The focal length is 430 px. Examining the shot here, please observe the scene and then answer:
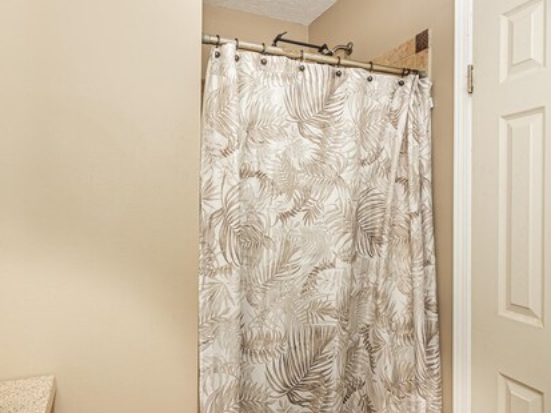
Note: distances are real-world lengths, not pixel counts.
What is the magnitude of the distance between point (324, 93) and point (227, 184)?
57 cm

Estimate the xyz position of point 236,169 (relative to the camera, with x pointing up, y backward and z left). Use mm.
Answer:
(128, -1542, 136)

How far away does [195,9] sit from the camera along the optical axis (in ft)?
4.38

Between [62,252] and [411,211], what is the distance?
1.27m

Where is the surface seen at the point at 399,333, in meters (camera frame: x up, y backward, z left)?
(-0.51, -1.71, -0.49)

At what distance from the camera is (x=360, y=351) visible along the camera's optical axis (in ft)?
5.95

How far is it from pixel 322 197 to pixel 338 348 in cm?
61

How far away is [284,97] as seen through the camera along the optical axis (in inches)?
66.7

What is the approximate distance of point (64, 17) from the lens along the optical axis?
121 cm

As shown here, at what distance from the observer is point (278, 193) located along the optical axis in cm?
169

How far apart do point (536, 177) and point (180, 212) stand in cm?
112

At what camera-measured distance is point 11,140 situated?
1.16 m

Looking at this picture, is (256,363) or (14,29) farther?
(256,363)

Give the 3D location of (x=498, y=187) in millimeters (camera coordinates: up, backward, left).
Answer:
(66, -1509, -776)

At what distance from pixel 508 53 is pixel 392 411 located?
1382mm

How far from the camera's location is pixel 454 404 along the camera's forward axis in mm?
1637

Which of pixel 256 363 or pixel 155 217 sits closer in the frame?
pixel 155 217

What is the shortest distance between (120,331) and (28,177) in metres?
0.49

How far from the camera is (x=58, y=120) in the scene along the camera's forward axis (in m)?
1.20

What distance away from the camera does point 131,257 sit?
1.26 metres

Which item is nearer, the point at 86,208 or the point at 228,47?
the point at 86,208
